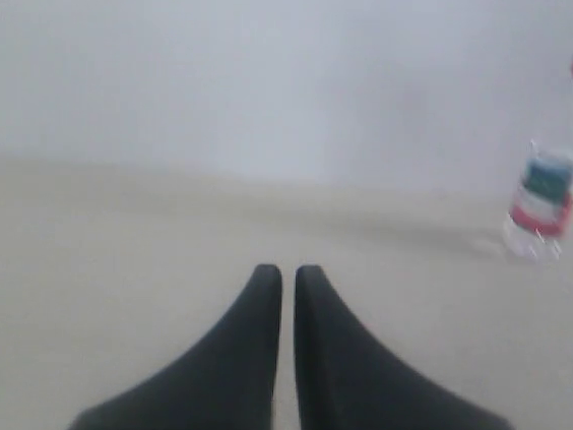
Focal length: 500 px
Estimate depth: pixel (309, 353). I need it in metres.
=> about 0.084 metres
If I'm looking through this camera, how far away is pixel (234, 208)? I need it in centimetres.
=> about 61.9 centimetres
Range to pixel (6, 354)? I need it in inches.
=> about 14.9 inches
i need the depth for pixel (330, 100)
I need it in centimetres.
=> about 62.9 centimetres
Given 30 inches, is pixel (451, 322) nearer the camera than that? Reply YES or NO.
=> YES
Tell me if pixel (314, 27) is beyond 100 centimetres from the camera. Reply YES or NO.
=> NO
